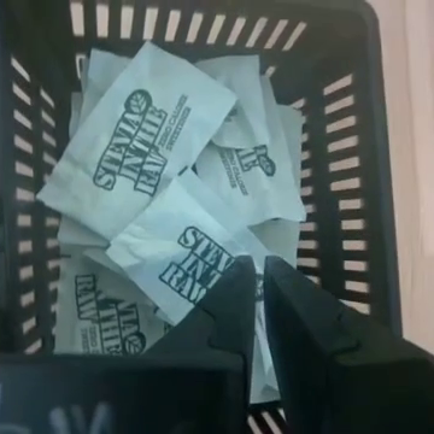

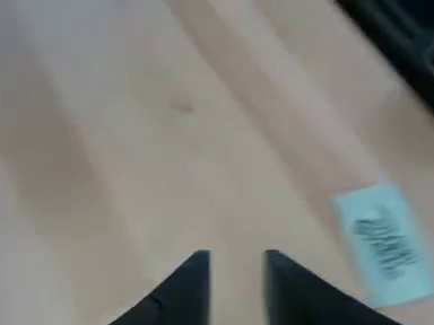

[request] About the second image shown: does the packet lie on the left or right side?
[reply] Right
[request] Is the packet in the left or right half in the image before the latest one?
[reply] Left
